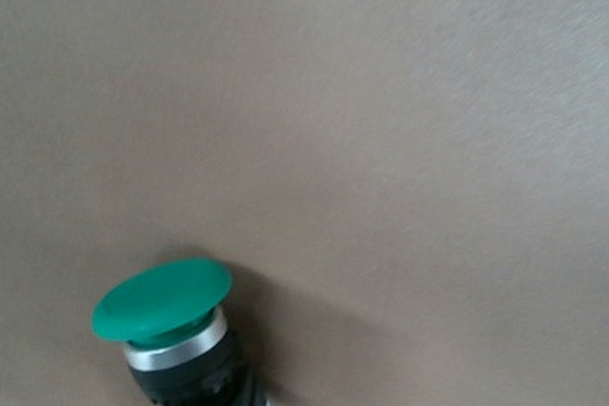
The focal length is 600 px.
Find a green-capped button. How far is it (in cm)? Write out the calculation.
Pixel: (159, 307)
Edge pixels: (100, 337), (228, 273)
Size in pixels = √((228 - 100)² + (337 - 273)²) = 143 px
Real size ≈ 3.8 cm
Depth = focal length · real size / size in pixels = 600 · 3.8 / 143 = 15.9 cm
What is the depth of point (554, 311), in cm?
17.5
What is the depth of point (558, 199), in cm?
16.4
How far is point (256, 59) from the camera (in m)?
0.15
